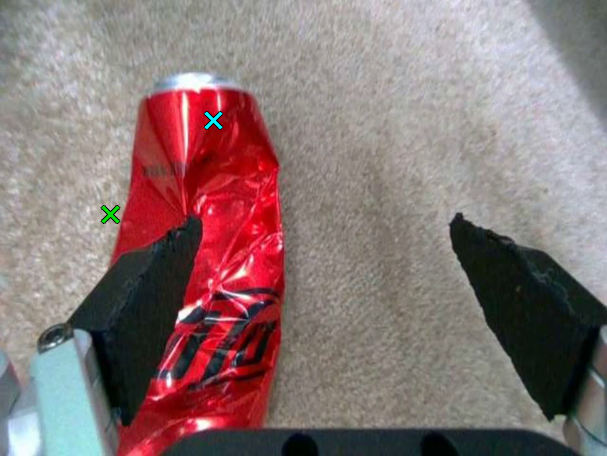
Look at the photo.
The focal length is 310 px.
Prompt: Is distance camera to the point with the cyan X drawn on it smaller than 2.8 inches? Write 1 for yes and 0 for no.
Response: 0

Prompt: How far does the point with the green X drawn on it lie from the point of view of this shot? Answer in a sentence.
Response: The point with the green X drawn on it sits about 6.4 inches away.

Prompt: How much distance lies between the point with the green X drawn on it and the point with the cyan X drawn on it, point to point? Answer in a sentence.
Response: The distance is about 2.8 inches.

